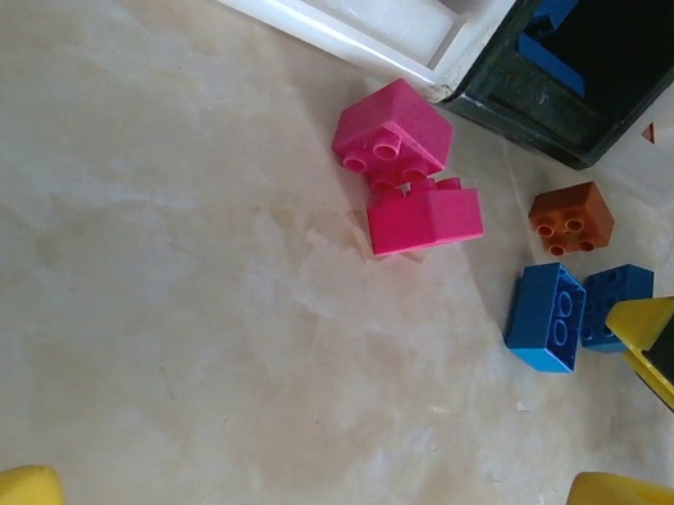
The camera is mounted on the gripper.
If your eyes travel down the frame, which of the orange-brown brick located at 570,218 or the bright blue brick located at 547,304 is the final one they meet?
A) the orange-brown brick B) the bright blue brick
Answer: B) the bright blue brick
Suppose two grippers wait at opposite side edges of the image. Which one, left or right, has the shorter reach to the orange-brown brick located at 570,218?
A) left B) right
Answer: B) right
